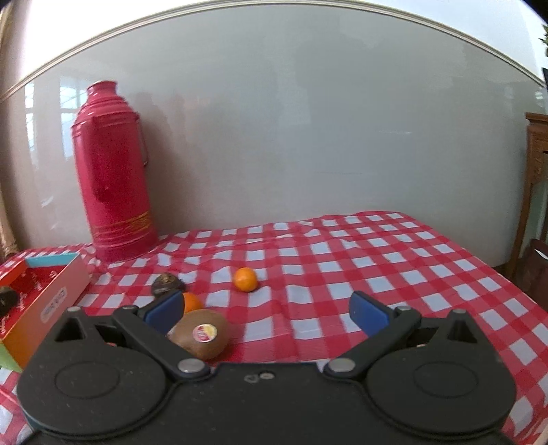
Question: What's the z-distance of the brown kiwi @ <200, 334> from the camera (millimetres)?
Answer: 206 millimetres

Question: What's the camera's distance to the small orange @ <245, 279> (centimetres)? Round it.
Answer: 32 centimetres

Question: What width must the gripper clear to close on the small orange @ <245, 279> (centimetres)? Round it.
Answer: 3 centimetres

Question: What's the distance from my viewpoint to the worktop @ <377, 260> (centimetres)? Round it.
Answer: 37 centimetres

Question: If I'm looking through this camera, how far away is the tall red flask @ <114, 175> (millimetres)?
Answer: 388 millimetres

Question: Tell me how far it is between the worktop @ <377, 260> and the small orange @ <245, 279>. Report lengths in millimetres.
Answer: 203 millimetres

